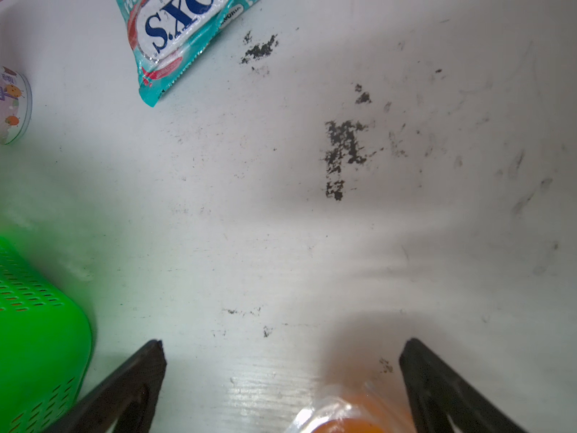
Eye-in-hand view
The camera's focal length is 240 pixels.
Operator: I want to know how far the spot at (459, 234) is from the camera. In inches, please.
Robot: I'd say 5.4 in.
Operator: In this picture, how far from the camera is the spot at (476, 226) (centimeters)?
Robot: Approximately 13.4 cm.
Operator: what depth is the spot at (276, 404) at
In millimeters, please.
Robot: Looks like 166 mm.
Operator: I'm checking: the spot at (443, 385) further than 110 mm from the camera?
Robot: no
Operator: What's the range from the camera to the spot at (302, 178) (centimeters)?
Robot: Around 16.1 cm.
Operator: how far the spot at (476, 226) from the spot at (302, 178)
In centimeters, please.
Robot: Best guess: 10.1 cm.
